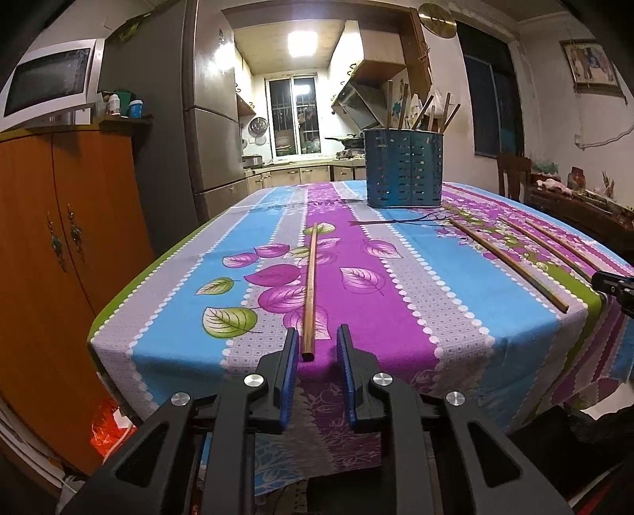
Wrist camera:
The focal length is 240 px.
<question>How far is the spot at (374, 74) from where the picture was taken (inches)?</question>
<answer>65.6 inches</answer>
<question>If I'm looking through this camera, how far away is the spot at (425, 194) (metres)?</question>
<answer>0.391 metres</answer>
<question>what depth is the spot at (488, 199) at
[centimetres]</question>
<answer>50.7 centimetres</answer>
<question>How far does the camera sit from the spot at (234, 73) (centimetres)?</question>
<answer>101.5 centimetres</answer>
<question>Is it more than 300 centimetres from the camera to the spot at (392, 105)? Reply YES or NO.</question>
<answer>NO</answer>
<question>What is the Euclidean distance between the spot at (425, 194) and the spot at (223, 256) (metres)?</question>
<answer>0.347 metres</answer>
